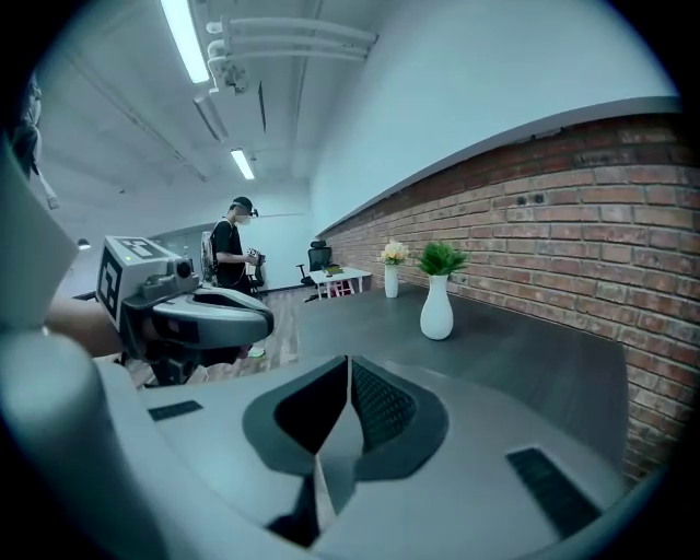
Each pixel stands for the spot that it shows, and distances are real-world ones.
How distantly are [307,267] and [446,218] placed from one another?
3.422 m

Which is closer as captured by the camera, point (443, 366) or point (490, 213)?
point (443, 366)

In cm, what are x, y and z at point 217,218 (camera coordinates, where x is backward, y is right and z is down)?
(-354.1, -352.3, -152.5)

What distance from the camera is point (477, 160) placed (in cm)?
55.4

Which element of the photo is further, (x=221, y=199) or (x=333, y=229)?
(x=221, y=199)

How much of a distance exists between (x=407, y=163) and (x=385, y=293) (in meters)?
0.794

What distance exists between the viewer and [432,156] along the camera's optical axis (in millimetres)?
652

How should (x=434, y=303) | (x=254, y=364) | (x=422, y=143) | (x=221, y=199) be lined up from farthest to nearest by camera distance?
(x=221, y=199), (x=254, y=364), (x=422, y=143), (x=434, y=303)

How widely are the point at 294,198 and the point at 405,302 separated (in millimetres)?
4371

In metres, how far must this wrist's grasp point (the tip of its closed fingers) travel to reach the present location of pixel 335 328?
0.558

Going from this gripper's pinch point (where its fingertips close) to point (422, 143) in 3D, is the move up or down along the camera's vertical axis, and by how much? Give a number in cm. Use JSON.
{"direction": "up", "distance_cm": 73.7}

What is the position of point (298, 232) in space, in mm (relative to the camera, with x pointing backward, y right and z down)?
(-4252, -1404, -1167)

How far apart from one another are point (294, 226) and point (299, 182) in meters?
1.284

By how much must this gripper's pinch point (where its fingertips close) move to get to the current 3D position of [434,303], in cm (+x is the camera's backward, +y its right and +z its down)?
(-35.8, 26.3, 3.1)

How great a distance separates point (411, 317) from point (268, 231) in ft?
14.307

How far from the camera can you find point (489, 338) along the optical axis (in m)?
0.412

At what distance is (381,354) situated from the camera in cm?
44.9

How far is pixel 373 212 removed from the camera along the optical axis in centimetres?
156.8

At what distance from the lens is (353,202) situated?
5.323 ft

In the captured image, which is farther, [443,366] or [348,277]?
[348,277]

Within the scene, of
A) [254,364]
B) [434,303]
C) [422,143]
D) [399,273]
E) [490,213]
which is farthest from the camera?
[254,364]

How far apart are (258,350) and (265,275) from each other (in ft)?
9.329

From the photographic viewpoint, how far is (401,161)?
33.92 inches

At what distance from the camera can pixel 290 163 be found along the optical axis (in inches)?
130.18

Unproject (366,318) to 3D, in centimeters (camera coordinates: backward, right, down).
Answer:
(-69.8, 7.3, 18.7)

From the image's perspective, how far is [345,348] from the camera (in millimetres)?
500

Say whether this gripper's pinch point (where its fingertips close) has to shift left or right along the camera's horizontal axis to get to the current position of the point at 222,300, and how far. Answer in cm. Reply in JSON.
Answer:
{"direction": "left", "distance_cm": 13.2}
